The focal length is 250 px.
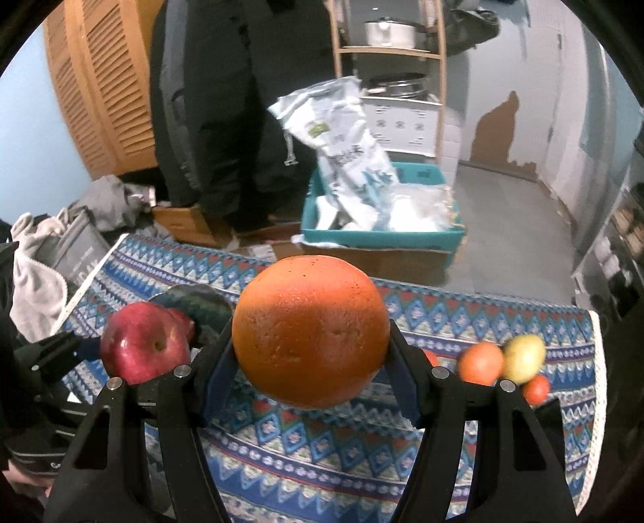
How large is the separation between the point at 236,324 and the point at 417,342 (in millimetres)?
296

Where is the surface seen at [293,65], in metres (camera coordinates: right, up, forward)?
(-0.043, 0.472, 0.464)

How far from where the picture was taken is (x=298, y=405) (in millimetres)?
86

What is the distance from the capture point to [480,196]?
108.1cm

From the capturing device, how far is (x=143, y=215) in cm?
90.8

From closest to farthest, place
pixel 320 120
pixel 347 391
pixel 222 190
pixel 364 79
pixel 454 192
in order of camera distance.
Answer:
pixel 347 391 < pixel 320 120 < pixel 222 190 < pixel 364 79 < pixel 454 192

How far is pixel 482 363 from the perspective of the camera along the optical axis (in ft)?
0.756

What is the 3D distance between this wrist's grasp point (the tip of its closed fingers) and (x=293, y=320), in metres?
0.049

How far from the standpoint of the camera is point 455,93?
684 mm

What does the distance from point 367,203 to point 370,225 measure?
52mm

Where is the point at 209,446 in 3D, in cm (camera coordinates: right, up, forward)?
(-12.8, -23.4, 22.7)

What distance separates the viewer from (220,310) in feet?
1.291

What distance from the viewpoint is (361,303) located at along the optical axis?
3.46 inches

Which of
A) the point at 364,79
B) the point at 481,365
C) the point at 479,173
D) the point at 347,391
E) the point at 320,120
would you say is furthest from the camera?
the point at 479,173

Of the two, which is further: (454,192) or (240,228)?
(454,192)

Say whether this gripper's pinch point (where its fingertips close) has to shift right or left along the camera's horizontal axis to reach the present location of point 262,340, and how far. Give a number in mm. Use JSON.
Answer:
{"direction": "left", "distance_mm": 19}

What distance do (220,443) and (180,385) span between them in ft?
0.830

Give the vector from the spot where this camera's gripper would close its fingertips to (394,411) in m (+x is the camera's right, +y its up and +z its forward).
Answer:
(0.104, -0.154, 0.130)

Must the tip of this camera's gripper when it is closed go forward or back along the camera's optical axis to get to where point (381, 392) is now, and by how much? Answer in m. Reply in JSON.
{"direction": "forward", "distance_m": 0.149}

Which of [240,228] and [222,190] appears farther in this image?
[240,228]

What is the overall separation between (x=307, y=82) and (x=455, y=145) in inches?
28.30

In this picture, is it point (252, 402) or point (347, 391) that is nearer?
point (347, 391)

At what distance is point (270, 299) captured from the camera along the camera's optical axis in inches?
3.54

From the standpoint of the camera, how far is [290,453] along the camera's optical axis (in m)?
0.226

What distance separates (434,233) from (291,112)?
0.379 meters

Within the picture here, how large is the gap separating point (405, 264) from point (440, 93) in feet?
1.561

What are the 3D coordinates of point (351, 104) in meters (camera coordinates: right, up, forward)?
(0.094, 0.366, 0.495)
